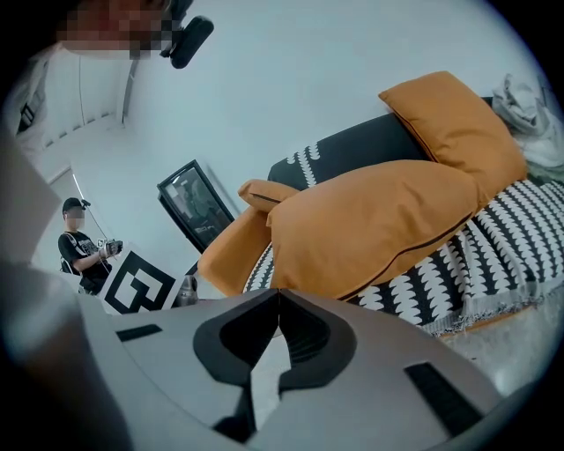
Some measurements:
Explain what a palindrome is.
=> A palindrome is a word or phrase that reads the same forwards and backwards.
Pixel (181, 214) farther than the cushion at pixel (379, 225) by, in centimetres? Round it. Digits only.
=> 78
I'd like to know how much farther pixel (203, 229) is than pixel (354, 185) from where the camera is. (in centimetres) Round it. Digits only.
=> 84
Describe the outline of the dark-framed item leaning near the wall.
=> It is rectangular.
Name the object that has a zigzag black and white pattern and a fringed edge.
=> It is a woven blanket or throw draped over the seat.
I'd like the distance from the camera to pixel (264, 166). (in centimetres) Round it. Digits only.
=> 82
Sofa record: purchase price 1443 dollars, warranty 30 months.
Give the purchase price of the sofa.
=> 1443 dollars
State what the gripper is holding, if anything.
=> The gripper doesn't appear to be holding anything.
